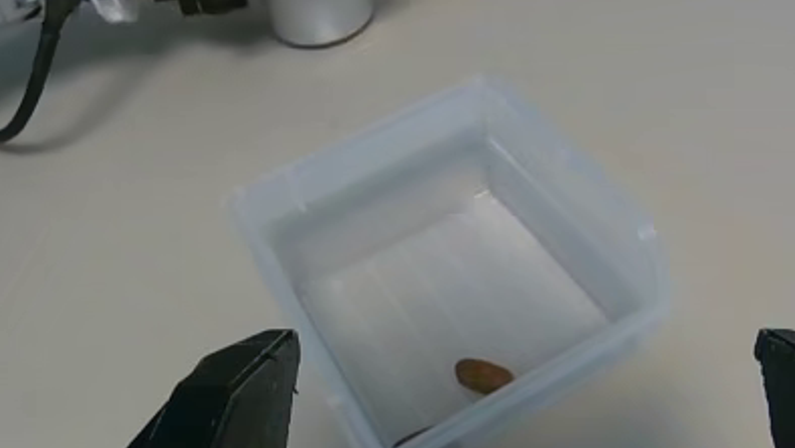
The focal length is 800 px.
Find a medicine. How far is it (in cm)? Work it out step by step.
Location: (481, 374)
Edges: (455, 369), (505, 386)
Size in pixels = √((505 - 455)² + (386 - 369)²) = 53 px
Actual size ≈ 1.7 cm
Distance = focal length · actual size / size in pixels = 800 · 1.7 / 53 = 25.7 cm
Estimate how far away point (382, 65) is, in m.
0.37
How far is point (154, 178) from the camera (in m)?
0.34
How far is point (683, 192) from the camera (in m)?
0.29
